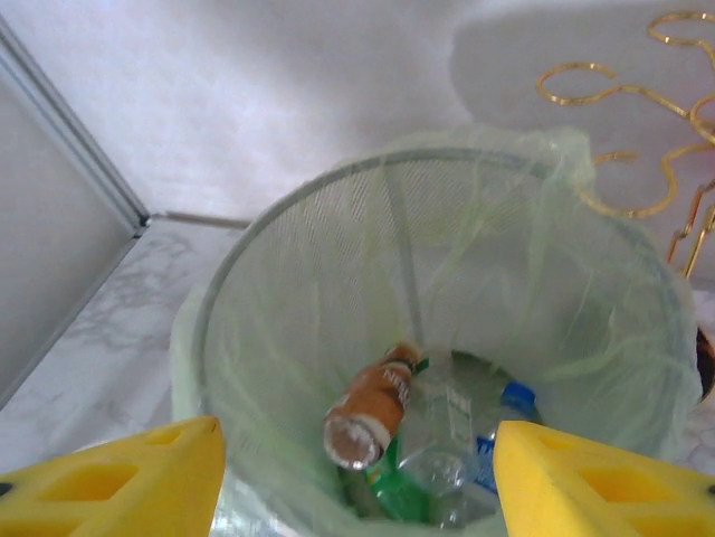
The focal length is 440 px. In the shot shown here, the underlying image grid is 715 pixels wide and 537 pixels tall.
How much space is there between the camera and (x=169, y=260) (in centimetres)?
73.2

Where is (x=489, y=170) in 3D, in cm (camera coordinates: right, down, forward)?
(9.3, -7.2, 30.9)

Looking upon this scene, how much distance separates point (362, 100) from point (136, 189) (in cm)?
51.4

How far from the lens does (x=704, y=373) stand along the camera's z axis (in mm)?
439

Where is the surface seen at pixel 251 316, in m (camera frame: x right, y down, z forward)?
(-0.073, 0.030, 0.306)

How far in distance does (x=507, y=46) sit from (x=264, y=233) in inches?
11.15

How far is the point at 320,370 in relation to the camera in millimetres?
405

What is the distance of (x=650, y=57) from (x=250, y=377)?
413 mm

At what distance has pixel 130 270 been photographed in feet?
2.413

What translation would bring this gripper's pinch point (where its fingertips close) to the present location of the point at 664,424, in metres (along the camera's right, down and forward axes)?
(0.124, 0.026, 0.084)

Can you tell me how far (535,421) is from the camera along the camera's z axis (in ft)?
1.401

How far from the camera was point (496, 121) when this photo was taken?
45.9 cm

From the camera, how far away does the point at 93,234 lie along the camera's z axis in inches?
30.95

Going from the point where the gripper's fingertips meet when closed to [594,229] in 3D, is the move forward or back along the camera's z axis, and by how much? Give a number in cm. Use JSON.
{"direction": "forward", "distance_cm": 15.4}

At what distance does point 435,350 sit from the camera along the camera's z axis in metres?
0.494

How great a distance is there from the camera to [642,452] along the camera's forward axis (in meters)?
0.174

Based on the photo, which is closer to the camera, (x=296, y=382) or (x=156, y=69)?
(x=296, y=382)

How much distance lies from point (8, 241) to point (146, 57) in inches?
14.17

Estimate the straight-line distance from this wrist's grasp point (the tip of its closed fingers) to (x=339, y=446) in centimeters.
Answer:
28.3

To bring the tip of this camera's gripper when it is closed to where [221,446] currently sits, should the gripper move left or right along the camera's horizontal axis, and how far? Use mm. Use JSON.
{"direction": "left", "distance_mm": 30}

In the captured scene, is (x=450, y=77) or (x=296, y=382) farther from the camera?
(x=450, y=77)

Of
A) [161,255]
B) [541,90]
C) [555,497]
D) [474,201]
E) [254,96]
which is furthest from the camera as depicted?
[161,255]

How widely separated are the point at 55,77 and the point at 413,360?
65.1 centimetres

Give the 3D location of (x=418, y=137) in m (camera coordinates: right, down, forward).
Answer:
(0.045, -0.100, 0.327)

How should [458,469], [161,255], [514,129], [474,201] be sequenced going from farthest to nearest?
[161,255] > [514,129] > [458,469] > [474,201]

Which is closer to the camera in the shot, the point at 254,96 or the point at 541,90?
the point at 541,90

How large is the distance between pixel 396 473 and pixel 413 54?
393 millimetres
